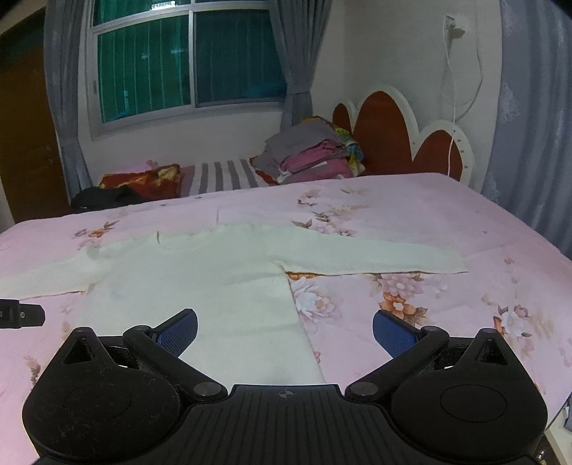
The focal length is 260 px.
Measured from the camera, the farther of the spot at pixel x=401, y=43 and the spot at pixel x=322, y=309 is the spot at pixel x=401, y=43.
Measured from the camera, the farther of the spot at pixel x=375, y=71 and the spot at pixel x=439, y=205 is the spot at pixel x=375, y=71.
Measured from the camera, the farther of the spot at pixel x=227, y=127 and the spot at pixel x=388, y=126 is the spot at pixel x=227, y=127.
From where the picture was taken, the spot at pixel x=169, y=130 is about 1.81m away.
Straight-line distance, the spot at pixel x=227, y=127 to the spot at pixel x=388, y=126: 1.22m.
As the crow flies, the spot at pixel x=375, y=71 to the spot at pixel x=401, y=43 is 0.34m.
